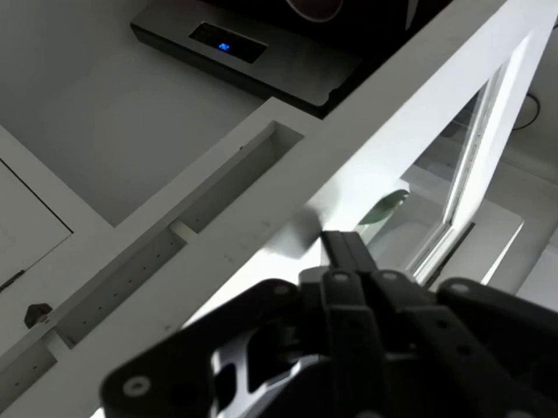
### Give me the depth of pixel <126, 159>. Roughly is fine. Reply in plain English.
It's about 113 cm away.

### What's the depth of pixel <219, 150> in this frame? Roughly is fine. Reply in plain English.
60 cm or so.

### Depth to pixel <303, 238>, please. Roughly is fine. Reply in plain English.
Looks like 17 cm.

